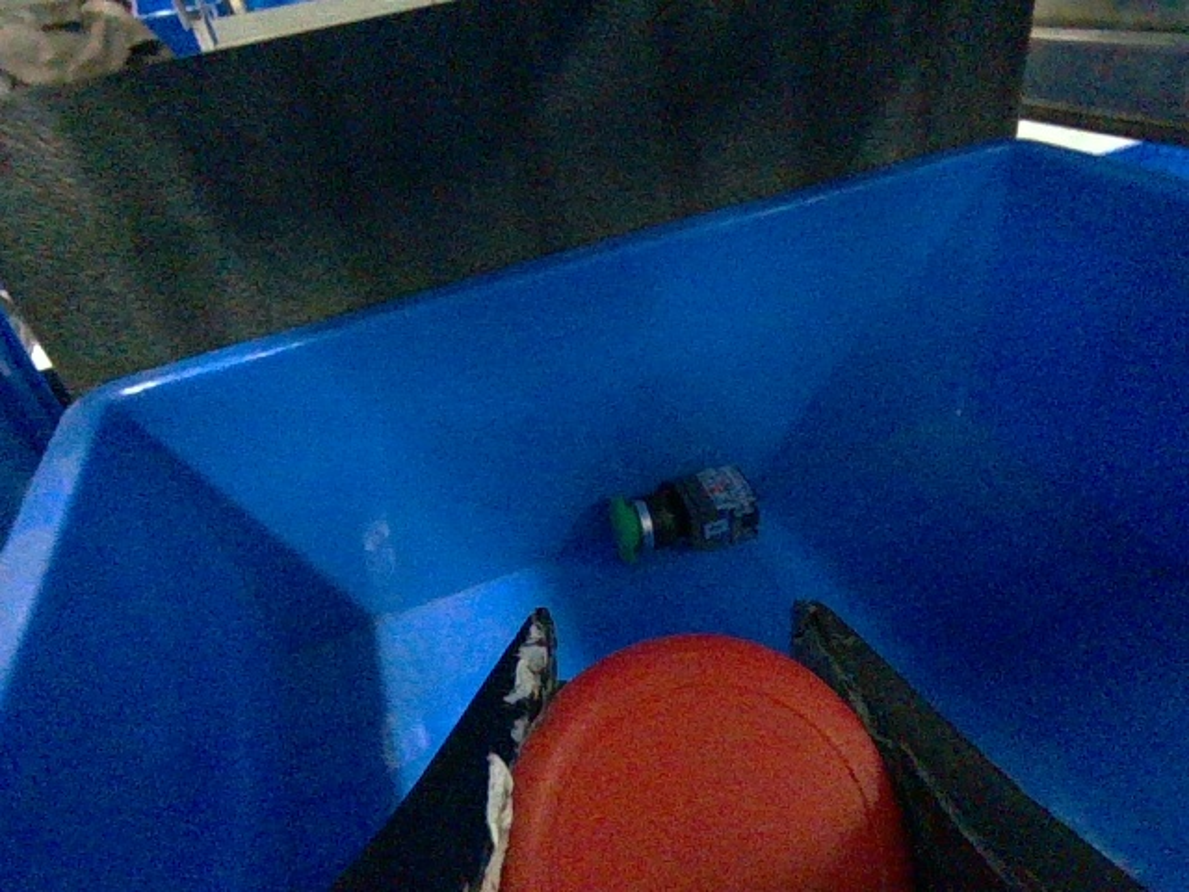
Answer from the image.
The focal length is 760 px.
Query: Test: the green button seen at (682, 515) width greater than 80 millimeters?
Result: no
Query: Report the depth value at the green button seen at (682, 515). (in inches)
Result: 15.3 inches
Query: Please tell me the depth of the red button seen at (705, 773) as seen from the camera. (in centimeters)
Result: 6.9 centimeters
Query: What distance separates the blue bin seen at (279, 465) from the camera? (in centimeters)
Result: 32.3 centimeters
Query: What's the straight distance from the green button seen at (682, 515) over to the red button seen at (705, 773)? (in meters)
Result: 0.321 meters
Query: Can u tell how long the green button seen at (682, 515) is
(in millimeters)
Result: 74 millimeters
